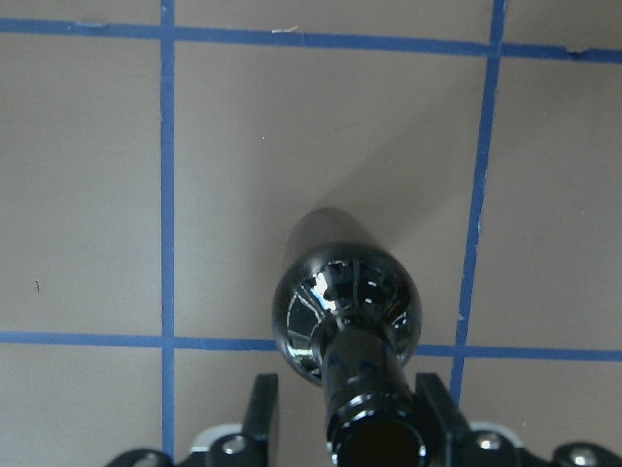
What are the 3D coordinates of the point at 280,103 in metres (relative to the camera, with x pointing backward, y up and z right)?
(-0.348, 0.098, -0.023)

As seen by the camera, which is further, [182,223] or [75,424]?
[75,424]

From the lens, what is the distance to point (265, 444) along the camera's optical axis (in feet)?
0.39

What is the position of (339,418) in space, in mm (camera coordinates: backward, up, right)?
(-135, -53, 8)

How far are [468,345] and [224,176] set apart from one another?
24.3 cm

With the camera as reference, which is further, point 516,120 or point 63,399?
point 63,399

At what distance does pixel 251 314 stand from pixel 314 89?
18.4cm

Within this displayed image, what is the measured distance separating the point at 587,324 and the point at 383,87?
259mm

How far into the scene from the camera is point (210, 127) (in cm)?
35.0

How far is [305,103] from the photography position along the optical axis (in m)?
0.35

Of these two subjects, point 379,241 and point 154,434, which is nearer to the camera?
point 379,241

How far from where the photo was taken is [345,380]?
150 mm

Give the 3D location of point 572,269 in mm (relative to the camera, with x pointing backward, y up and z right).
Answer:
(-378, -29, 213)

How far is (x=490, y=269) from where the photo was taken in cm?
37.7

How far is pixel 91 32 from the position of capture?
0.34 metres

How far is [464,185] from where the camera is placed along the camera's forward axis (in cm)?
36.3

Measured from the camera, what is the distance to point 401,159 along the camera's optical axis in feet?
1.18

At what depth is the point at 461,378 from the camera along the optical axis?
0.39 m

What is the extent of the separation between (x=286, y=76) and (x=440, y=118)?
0.395 ft

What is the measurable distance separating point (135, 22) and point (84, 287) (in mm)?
206

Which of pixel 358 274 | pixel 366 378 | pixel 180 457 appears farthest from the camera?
pixel 180 457

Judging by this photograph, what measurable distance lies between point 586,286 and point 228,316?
29.4 cm

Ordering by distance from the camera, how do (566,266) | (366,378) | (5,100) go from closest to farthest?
(366,378)
(5,100)
(566,266)
